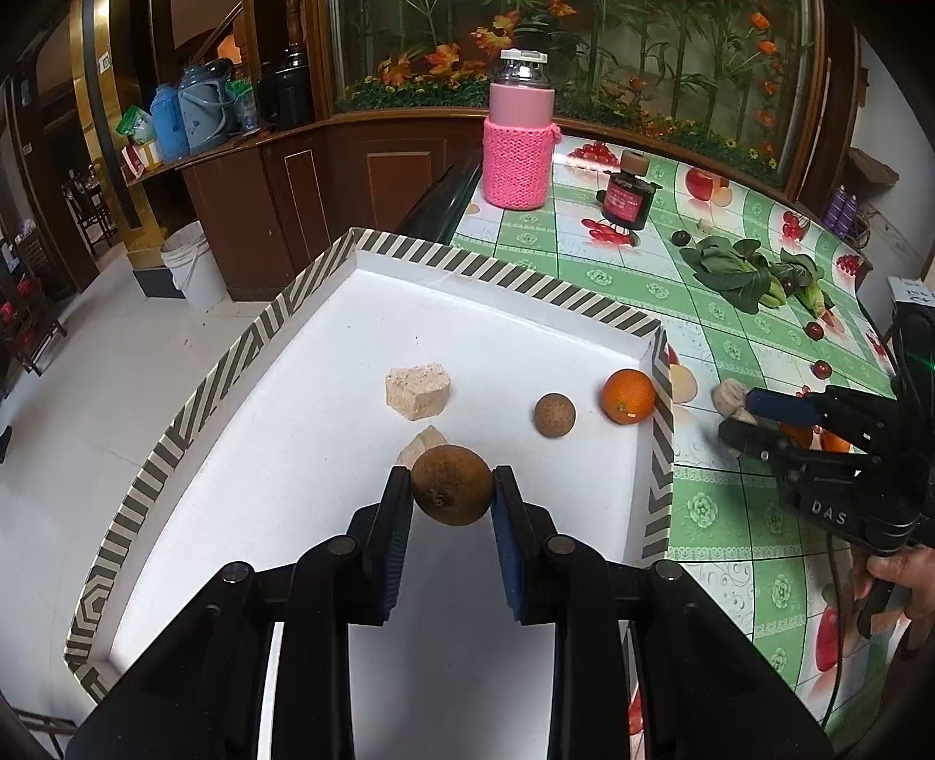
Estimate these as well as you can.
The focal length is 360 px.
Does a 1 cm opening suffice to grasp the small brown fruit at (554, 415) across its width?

No

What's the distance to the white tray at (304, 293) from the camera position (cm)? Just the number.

20.3

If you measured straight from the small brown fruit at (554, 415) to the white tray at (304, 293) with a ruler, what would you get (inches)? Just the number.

6.3

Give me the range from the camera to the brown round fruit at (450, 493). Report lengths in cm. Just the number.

10.4

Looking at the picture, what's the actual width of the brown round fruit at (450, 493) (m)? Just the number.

0.026

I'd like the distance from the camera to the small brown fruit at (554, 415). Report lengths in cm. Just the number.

17.5

